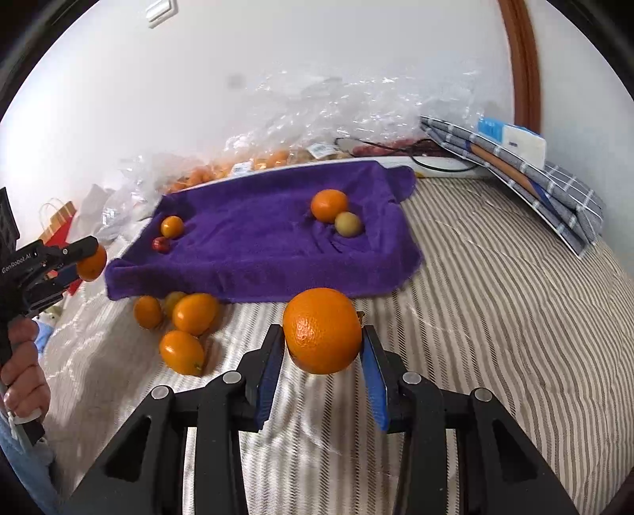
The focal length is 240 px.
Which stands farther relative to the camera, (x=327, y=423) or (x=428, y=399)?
(x=327, y=423)

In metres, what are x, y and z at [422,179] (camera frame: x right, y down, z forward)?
(0.150, -0.134, 0.324)

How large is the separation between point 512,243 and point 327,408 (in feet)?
0.76

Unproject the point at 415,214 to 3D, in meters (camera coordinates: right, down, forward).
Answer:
(0.106, -0.063, 0.259)

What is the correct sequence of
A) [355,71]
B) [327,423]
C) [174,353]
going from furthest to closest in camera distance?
[355,71]
[174,353]
[327,423]

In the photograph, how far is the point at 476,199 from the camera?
27.0 cm

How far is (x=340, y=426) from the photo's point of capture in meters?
0.12

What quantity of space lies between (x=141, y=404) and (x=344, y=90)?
1.660 ft

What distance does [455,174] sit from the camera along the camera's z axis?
0.998 feet

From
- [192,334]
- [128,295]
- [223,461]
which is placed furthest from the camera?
[128,295]

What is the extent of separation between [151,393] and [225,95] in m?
0.56

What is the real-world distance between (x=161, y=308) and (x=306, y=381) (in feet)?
0.52

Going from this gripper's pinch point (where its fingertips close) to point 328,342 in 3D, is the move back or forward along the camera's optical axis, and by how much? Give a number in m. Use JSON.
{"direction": "back", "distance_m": 0.028}

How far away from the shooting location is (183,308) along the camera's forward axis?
0.17 meters

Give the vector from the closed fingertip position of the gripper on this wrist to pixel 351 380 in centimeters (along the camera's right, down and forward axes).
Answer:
(1.7, 3.0, 0.7)

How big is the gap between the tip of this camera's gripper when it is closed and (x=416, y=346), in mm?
64

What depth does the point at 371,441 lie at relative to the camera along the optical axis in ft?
0.34

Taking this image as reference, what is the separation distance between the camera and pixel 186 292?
20.3 cm

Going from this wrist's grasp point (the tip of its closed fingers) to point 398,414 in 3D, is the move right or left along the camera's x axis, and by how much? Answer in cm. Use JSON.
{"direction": "right", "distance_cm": 2.3}

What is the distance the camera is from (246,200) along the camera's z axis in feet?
1.13

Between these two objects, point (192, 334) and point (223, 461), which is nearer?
point (223, 461)

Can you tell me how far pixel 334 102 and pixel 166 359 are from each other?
46.6 centimetres

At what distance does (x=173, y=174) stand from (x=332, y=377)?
0.47 meters

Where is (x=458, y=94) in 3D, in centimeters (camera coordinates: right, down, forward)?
(27.9, -35.6, 34.4)

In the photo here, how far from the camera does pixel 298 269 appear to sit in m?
0.17

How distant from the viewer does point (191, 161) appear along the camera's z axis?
1.455 feet

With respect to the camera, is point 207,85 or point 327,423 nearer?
point 327,423
